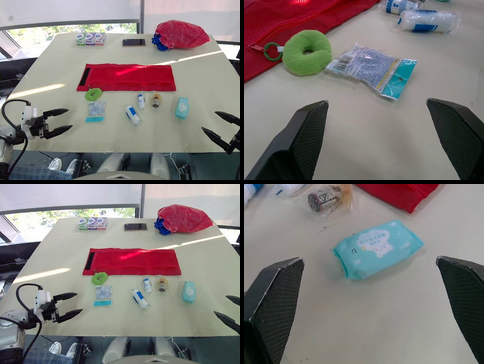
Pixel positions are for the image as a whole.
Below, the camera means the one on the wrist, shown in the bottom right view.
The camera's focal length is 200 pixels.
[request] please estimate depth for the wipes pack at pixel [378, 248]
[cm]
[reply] 21.2
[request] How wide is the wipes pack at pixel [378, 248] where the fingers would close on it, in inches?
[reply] 1.9
